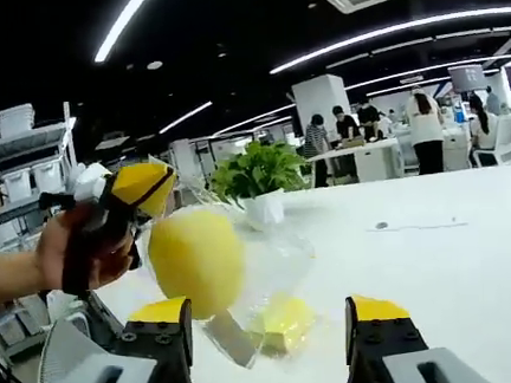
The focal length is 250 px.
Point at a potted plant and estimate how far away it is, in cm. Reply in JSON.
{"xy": [252, 177], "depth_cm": 89.4}
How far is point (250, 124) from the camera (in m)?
5.691
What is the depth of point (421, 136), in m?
2.258
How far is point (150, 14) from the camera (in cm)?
195.0
